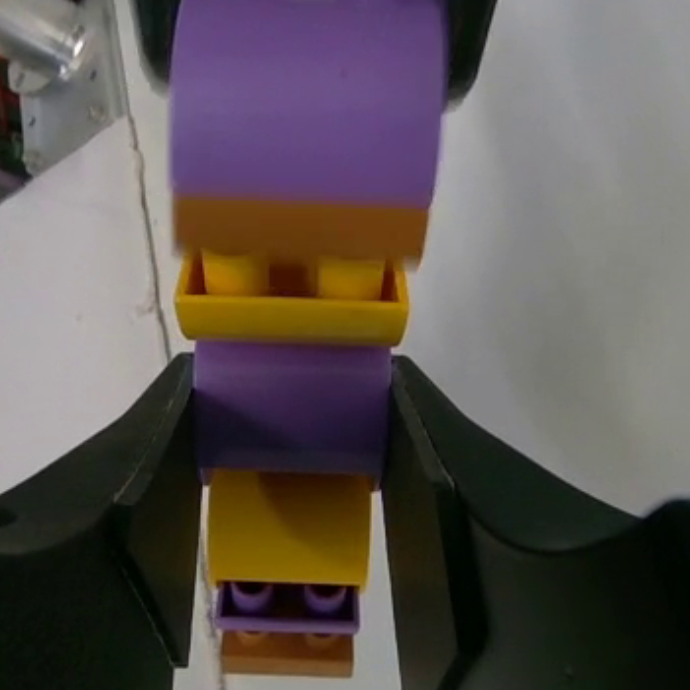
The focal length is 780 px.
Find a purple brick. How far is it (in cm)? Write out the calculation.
Position in the image: (323, 610)
Edge pixels: (217, 606), (358, 611)
Size in the image = √((358 − 217)² + (611 − 606)²) = 141 px
True size ≈ 3.0 cm
Depth = focal length × true size / size in the image = 780 × 3.0 / 141 = 16.6 cm
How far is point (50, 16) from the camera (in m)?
0.478
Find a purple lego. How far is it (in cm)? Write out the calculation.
Position in the image: (311, 44)
Edge pixels: (176, 50), (445, 60)
Size in the image = √((445 − 176)² + (60 − 50)²) = 269 px
True size ≈ 3.2 cm
Depth = focal length × true size / size in the image = 780 × 3.2 / 269 = 9.3 cm
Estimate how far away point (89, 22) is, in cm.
49.2
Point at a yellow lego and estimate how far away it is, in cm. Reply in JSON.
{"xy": [280, 525], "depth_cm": 14.3}
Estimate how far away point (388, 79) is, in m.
0.091
